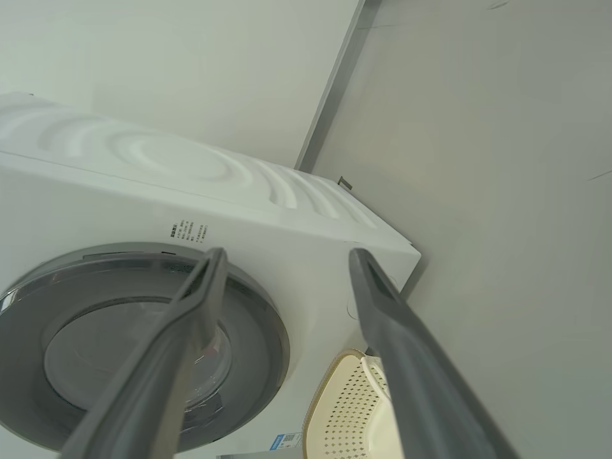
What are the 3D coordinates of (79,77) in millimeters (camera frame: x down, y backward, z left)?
(-374, -704, 553)

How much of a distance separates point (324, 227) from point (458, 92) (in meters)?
0.399

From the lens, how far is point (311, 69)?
0.905 metres

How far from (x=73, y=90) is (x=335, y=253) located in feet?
2.499

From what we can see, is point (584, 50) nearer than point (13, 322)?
No

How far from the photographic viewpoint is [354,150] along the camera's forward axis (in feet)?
2.965

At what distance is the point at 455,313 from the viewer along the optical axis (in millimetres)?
528

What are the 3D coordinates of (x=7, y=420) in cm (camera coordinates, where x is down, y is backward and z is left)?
(27.2, -38.9, 42.1)

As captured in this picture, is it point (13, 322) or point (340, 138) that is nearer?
point (13, 322)

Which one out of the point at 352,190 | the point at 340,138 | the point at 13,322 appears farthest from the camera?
the point at 340,138

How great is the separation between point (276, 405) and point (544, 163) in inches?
24.12

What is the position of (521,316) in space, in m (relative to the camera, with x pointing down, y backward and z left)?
(0.116, -0.442, -0.287)

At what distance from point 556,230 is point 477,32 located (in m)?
0.419

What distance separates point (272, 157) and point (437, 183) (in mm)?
537

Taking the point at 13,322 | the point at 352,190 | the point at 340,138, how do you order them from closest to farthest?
1. the point at 13,322
2. the point at 352,190
3. the point at 340,138

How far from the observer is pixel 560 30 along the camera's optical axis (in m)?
0.476

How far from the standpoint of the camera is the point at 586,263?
1.288 ft

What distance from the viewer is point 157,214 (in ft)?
1.195

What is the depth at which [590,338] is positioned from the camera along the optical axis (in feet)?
1.223

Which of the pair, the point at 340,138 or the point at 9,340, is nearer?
the point at 9,340

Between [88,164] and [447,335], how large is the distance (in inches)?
22.88

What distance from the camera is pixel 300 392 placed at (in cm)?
62.3

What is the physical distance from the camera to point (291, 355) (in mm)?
560
